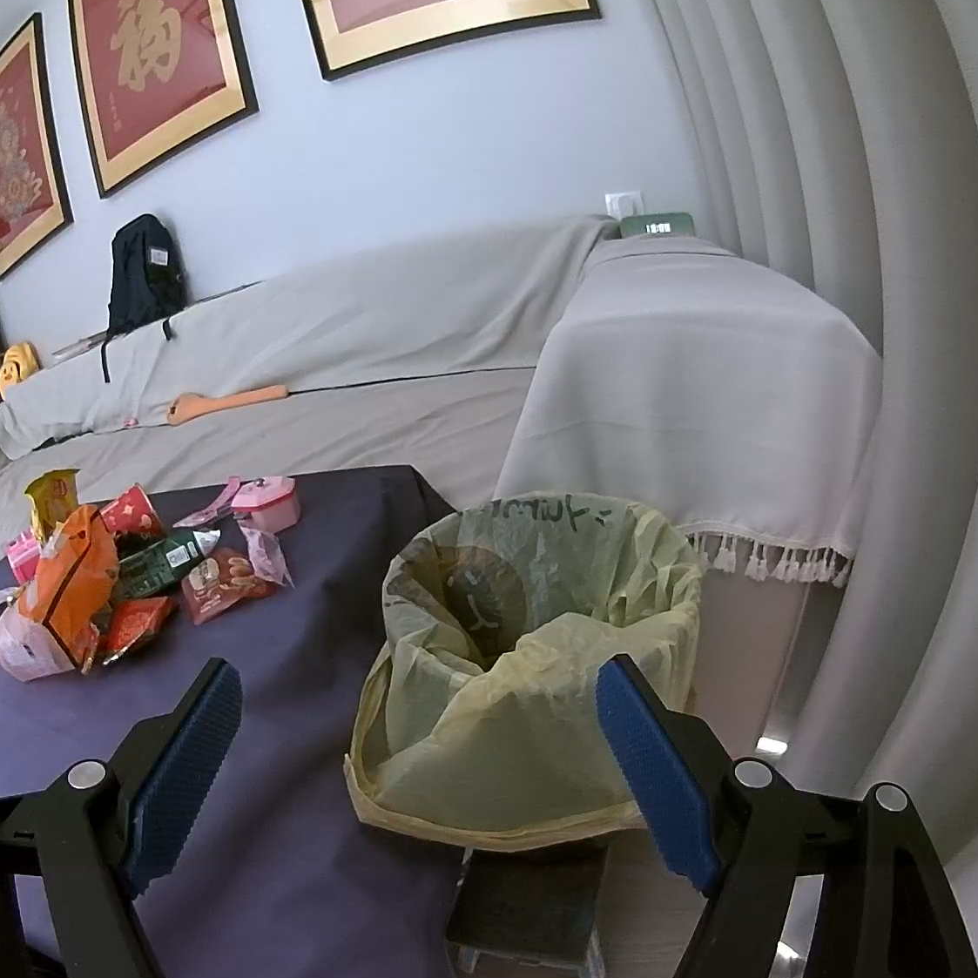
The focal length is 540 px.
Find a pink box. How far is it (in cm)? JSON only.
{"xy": [269, 502], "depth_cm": 48.5}
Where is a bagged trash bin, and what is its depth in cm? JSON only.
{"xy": [477, 743], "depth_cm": 26.1}
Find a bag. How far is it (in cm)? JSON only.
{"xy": [148, 279], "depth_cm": 132.7}
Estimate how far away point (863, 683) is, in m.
0.352
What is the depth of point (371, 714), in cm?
32.5
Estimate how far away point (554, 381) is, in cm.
42.4
